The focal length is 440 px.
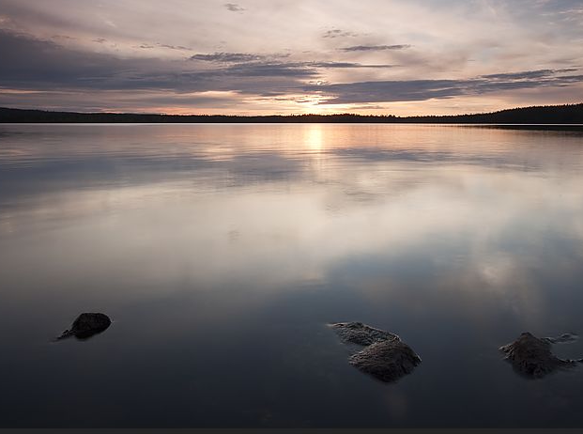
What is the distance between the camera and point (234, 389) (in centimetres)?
673

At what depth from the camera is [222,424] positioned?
6000mm

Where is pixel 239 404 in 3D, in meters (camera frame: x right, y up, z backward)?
(-0.72, -2.62, -6.36)

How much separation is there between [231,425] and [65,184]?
2533cm

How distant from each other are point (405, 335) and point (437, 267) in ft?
14.1

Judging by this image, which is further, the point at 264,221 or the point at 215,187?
the point at 215,187

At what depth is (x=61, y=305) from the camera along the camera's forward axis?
9.63 metres

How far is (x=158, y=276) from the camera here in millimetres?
11428

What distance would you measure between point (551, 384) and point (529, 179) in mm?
25809

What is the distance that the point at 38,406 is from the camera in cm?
634

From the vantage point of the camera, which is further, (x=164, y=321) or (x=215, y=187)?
(x=215, y=187)

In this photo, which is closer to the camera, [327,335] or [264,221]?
[327,335]

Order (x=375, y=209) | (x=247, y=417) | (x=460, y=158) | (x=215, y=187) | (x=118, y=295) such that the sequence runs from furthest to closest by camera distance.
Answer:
(x=460, y=158)
(x=215, y=187)
(x=375, y=209)
(x=118, y=295)
(x=247, y=417)

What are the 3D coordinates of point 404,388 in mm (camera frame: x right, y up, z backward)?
(1682, -2542, -6724)

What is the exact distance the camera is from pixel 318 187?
2647 cm

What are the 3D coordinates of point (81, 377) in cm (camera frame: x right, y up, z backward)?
(-327, -247, -703)

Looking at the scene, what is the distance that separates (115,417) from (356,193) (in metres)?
19.4

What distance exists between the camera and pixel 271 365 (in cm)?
735

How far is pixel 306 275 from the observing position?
11.5 metres

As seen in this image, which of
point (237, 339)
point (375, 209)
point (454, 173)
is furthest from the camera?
point (454, 173)

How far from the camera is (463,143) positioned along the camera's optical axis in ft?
244

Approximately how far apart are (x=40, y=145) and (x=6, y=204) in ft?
170
